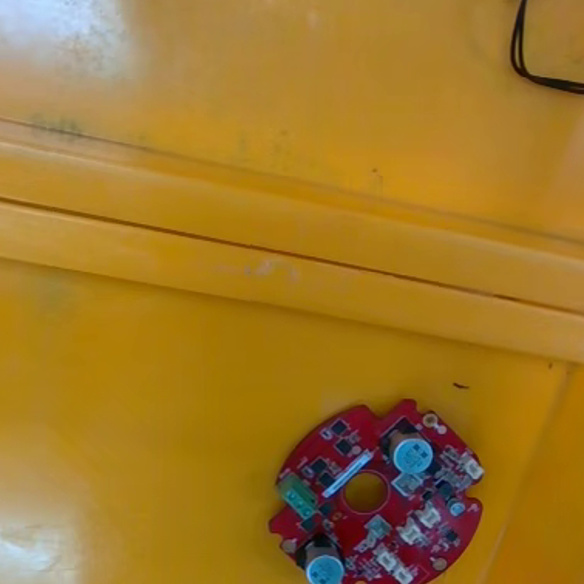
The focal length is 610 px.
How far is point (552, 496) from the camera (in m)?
0.27
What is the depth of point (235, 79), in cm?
21.8
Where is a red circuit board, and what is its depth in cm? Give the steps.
Pixel: (419, 526)
Edges: (335, 549), (446, 425)
Size in the image = sqrt((446 - 335)^2 + (549 - 425)^2) = 166 px
Actual size ≈ 7.4 cm
Distance = focal length * actual size / size in the image = 610 * 7.4 / 166 = 27.2 cm
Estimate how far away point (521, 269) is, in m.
0.18
